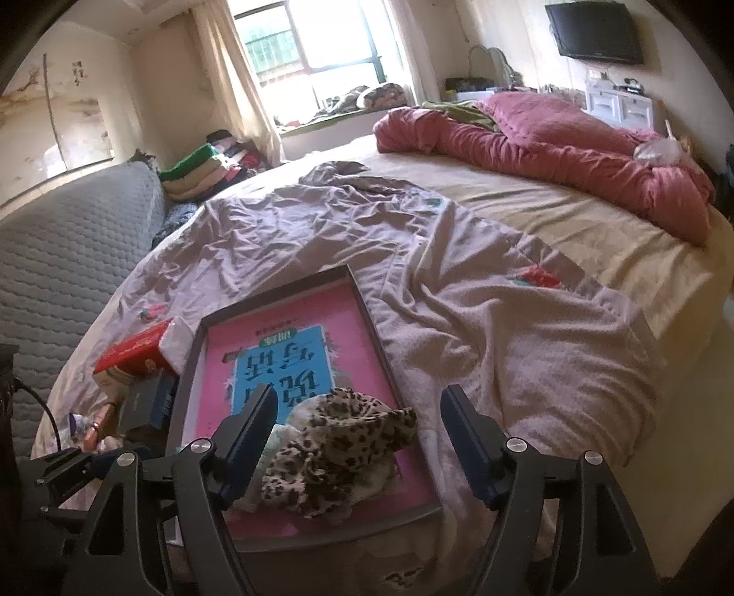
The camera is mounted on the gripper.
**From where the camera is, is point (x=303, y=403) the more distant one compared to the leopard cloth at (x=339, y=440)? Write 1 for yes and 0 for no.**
1

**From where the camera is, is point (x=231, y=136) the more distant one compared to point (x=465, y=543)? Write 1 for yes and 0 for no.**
1

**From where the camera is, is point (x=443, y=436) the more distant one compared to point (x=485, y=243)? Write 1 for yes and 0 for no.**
0

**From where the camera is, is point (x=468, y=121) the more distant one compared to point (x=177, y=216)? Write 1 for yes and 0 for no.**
0

